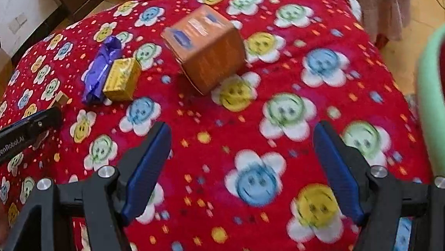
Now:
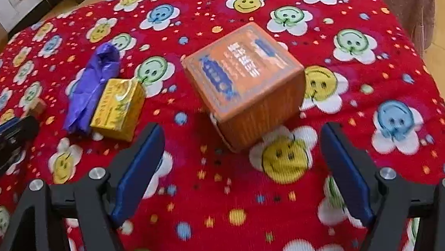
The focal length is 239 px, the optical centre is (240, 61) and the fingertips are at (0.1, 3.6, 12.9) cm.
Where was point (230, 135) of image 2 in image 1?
[192, 75]
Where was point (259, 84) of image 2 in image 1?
[206, 38]
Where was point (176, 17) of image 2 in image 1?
[161, 14]
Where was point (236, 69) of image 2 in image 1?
[193, 33]
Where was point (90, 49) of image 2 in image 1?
[98, 46]
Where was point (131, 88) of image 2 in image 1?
[131, 63]
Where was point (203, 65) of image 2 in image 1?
[173, 34]
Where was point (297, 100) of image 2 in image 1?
[242, 54]
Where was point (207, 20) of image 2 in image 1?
[184, 13]
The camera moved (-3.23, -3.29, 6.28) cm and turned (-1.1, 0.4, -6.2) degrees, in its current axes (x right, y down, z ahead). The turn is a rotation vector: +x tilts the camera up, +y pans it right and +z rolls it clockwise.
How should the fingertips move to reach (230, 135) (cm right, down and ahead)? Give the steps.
Same point in image 1: (192, 75)
Lens distortion: small
Corrected for the turn = (192, 75) rotated by (1.1, -0.4, 6.2) degrees = (189, 65)
Disparity in y = 65 - 135 = -70 px
Pixels from centre = 65 - 61 = 4 px
Depth = (focal length * move down - pixels from centre * move ahead) / disparity = (239 * (-3.29) - 4 * 6.28) / (-70) = (-786.31 - 25.12) / (-70) = -811.43 / (-70) = 11.6 cm
Right of the camera = (x - centre x) * depth / focal length = (230 - 240) * 11.6 / 239 = -0.5 cm
Down from the camera = (y - centre y) * depth / focal length = (135 - 61) * 11.6 / 239 = 3.6 cm
Offset = (right, down, depth) - fingertips = (-0.5, 3.6, 11.6) - (0.1, 3.6, 12.9) = (-0.6, 0.0, -1.3) cm
Is that point where the fingertips would close? yes
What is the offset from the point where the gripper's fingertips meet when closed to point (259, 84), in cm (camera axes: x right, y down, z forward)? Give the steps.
Same point in image 1: (206, 38)
Lens distortion: small
Corrected for the turn = (206, 38) rotated by (1.1, -0.4, 6.2) degrees = (207, 30)
Disparity in y = 30 - 84 = -54 px
Pixels from centre = 30 - 61 = -31 px
Depth = (focal length * move down - pixels from centre * move ahead) / disparity = (239 * (-3.29) - (-31) * 6.28) / (-54) = (-786.31 - (-194.68)) / (-54) = -591.63 / (-54) = 11.0 cm
Right of the camera = (x - centre x) * depth / focal length = (259 - 240) * 11.0 / 239 = 0.9 cm
Down from the camera = (y - centre y) * depth / focal length = (84 - 61) * 11.0 / 239 = 1.1 cm
Offset = (right, down, depth) - fingertips = (0.9, 1.1, 11.0) - (0.1, 3.6, 12.9) = (0.8, -2.5, -1.9) cm
Is that point where the fingertips would close? no
